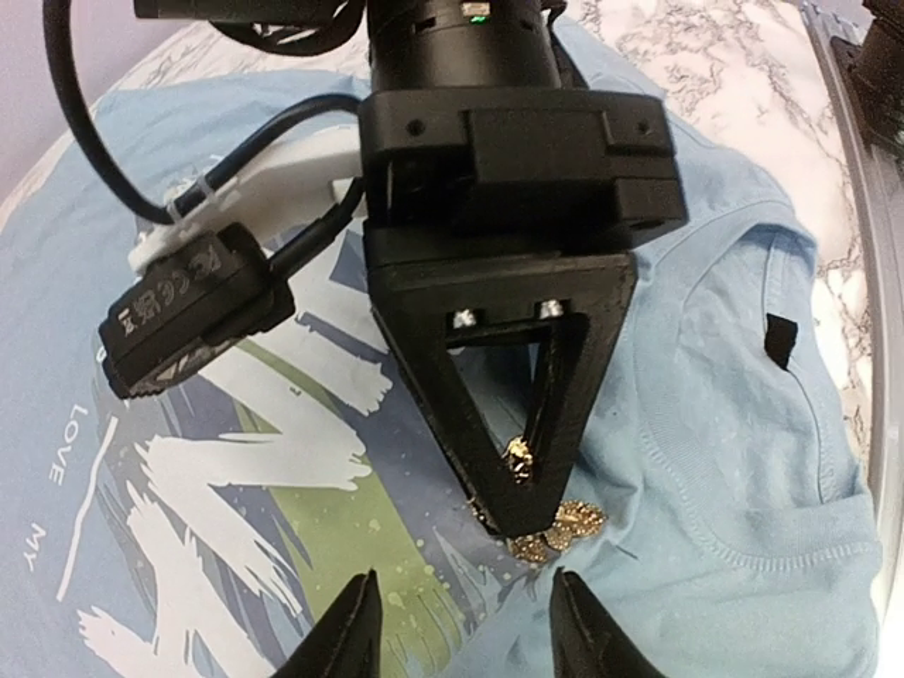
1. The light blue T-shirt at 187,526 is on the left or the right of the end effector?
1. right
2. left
2
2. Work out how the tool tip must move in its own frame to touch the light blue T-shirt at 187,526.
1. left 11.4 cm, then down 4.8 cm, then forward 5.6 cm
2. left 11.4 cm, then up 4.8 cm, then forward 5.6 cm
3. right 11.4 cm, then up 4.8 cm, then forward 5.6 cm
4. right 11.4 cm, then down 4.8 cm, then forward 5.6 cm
1
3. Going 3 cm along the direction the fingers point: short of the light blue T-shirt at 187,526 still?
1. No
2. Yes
2
